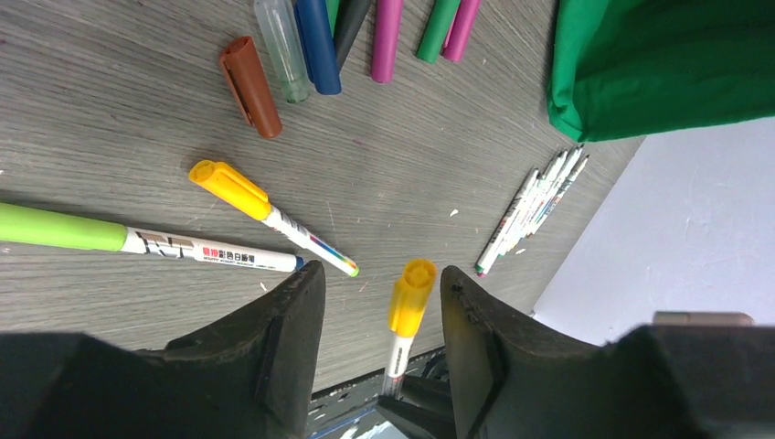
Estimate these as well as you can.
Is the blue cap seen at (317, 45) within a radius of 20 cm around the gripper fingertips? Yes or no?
Yes
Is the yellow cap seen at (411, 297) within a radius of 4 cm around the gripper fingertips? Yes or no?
Yes
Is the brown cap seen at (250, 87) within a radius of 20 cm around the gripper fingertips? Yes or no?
Yes
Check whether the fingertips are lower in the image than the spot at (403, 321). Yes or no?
No
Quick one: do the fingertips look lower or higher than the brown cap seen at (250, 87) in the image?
Lower
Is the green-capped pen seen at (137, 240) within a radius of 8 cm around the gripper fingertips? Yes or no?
No
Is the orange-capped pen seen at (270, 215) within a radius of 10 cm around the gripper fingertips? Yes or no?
Yes
